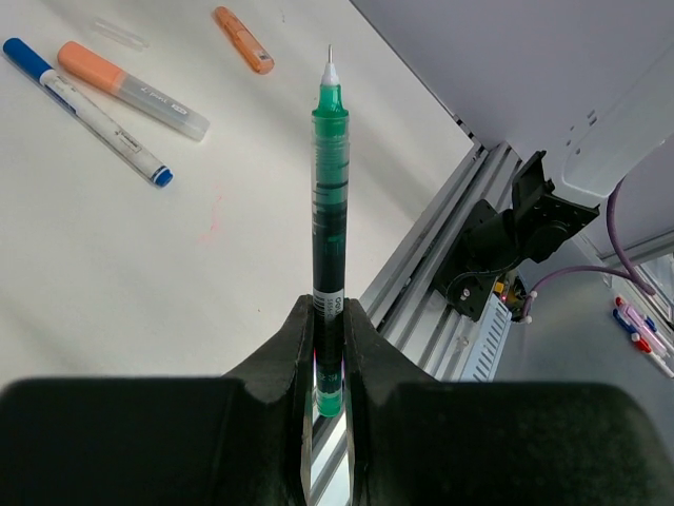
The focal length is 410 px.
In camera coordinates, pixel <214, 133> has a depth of 37.4cm.
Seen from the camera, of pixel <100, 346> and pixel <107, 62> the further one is pixel <107, 62>.
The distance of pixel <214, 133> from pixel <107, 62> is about 9.6cm.
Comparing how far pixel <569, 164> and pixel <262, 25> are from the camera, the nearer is pixel <569, 164>.
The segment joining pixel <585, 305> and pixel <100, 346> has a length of 65.9cm.
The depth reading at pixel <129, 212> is 29.9cm.
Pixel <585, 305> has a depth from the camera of 63.8cm.
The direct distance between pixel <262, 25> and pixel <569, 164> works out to 37.1cm.
